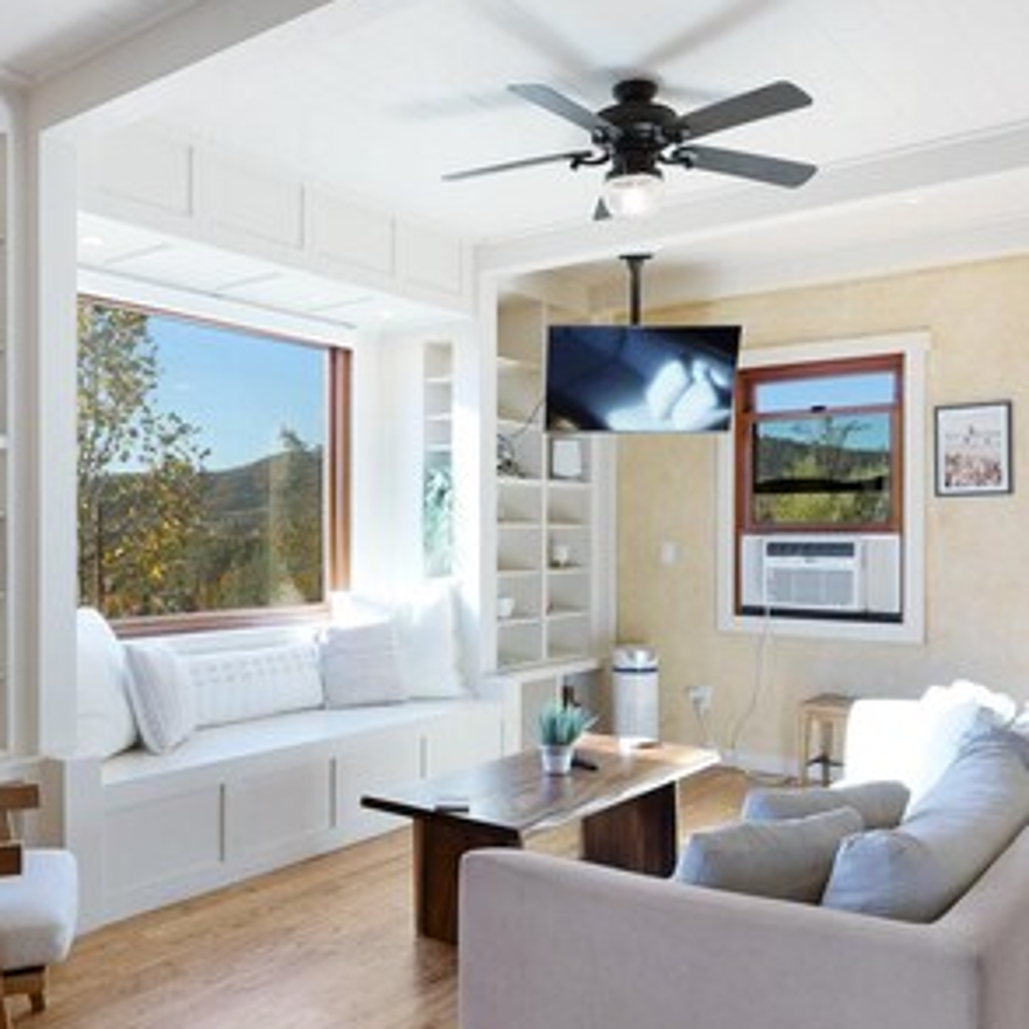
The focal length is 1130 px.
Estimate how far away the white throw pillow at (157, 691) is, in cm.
399.2
